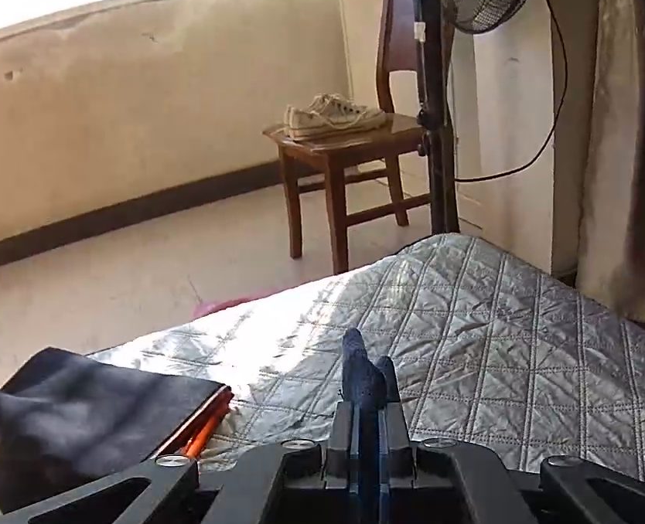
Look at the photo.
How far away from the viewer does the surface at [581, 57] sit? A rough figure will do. I'd say 1.1 m.
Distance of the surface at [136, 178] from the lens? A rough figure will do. The depth is 2.3 m.
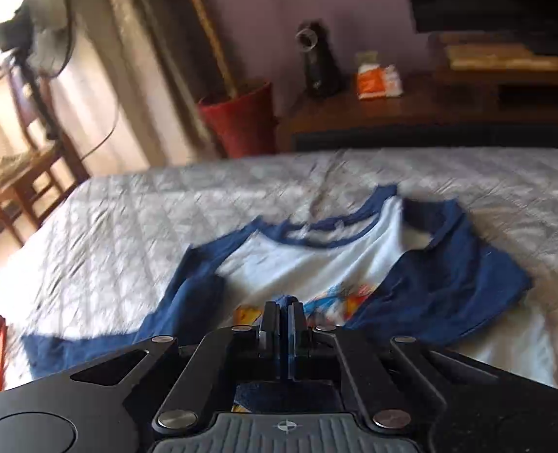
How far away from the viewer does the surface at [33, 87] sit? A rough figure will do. I'd say 0.9 m.
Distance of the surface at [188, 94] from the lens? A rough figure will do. The depth is 1.2 m.
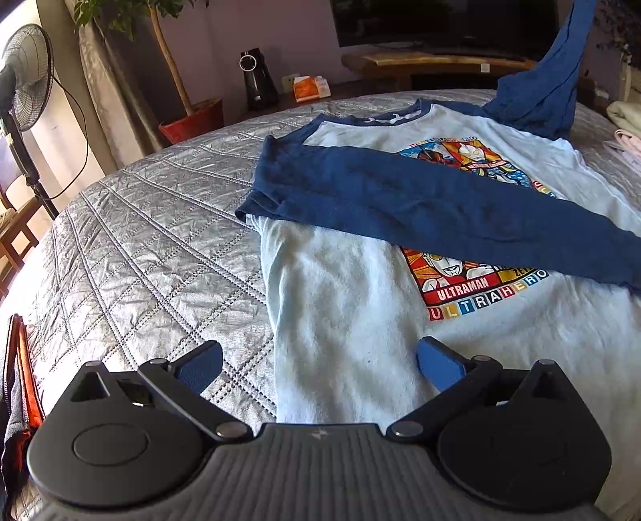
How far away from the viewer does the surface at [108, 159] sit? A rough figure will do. I'd say 0.9 m.
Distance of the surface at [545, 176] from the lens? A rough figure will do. The depth is 0.2 m.
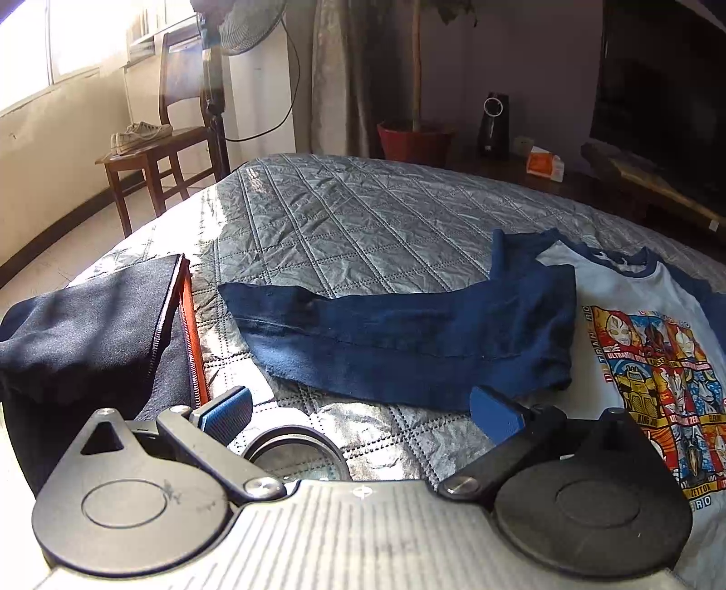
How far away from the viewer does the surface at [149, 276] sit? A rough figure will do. I'd say 0.3 m.
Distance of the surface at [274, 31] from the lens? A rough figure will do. The depth is 0.8 m.
